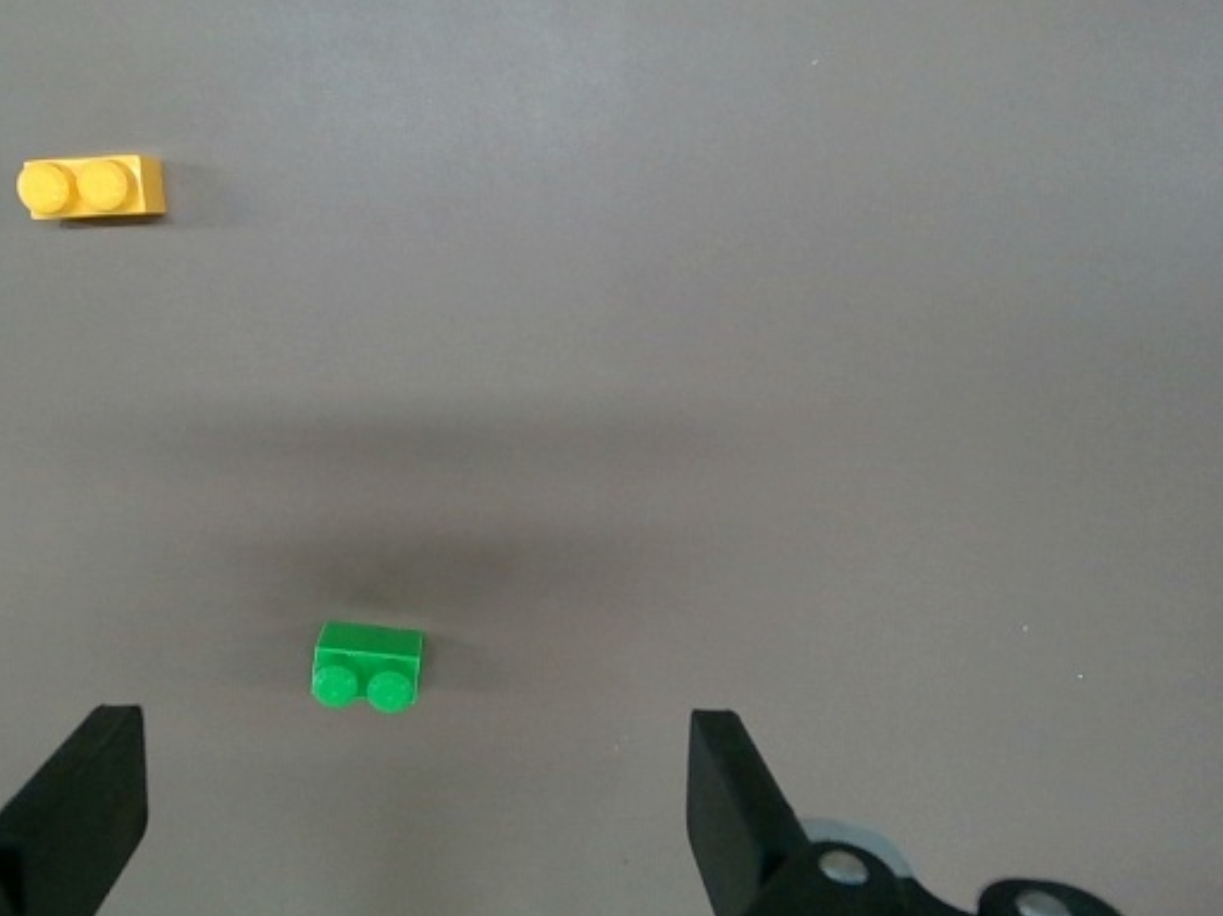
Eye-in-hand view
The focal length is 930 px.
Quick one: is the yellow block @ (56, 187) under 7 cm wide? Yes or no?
yes

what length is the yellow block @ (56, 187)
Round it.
7 cm

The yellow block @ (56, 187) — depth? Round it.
48 cm

